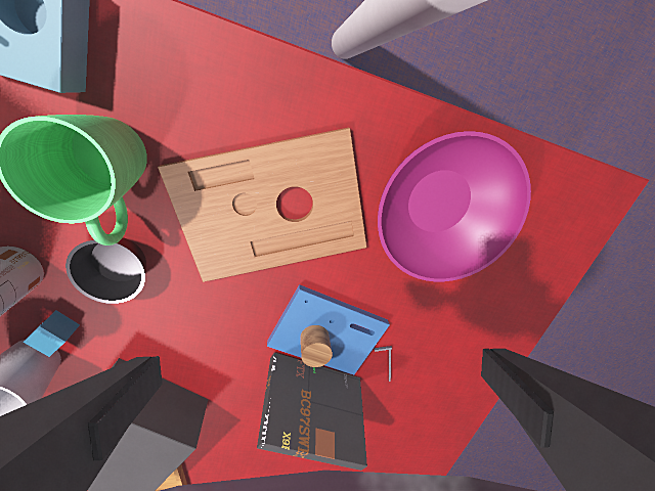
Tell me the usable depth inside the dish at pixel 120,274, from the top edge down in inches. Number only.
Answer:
1.1
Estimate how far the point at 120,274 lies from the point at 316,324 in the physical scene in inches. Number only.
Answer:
9.2
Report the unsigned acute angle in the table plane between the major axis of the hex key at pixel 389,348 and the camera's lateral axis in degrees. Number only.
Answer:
86
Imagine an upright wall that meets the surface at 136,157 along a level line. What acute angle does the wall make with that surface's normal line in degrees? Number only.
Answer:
84
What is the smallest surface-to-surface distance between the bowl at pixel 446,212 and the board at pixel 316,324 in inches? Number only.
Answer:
3.5
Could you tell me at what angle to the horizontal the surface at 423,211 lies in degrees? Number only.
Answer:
0
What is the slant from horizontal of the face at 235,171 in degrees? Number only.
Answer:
0
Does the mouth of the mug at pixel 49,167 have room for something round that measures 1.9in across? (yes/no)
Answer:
yes
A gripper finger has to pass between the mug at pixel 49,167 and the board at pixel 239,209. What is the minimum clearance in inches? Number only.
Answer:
0.4
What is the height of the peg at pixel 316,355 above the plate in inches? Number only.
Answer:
1.3
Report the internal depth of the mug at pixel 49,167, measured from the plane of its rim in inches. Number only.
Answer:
3.3
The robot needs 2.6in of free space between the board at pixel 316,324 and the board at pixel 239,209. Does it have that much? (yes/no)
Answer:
no
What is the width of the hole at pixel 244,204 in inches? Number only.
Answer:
1.0
